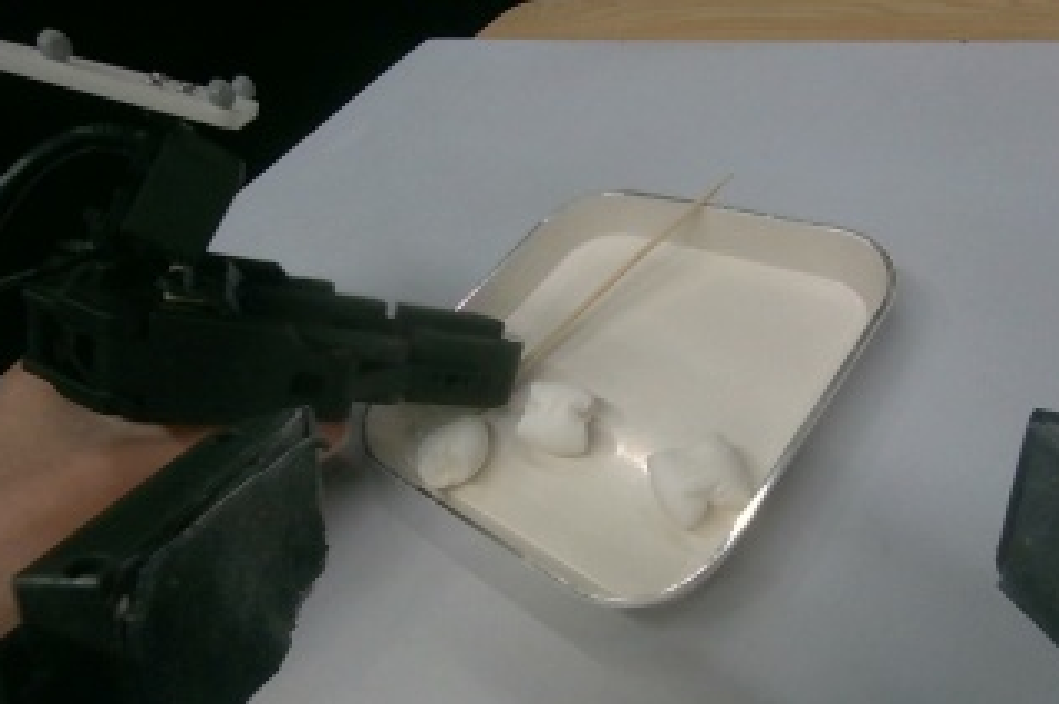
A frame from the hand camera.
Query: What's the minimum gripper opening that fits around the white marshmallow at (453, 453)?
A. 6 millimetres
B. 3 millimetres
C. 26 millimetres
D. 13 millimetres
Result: C
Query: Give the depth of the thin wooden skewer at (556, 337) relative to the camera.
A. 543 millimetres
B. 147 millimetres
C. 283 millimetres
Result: C
